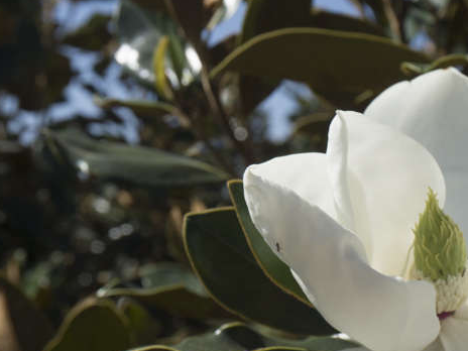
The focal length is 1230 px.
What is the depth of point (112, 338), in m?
0.720
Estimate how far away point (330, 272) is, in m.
0.475
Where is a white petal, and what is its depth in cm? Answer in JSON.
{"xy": [467, 145], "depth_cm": 55.8}
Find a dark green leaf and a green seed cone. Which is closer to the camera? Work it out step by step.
Dark green leaf: at (322, 60), depth ~ 66.2 cm
Green seed cone: at (438, 243), depth ~ 53.7 cm
Compare the depths: 53.7 < 66.2
Closer to the camera: green seed cone
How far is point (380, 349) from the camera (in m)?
0.501
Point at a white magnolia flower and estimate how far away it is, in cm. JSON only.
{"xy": [444, 318], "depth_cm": 55.1}
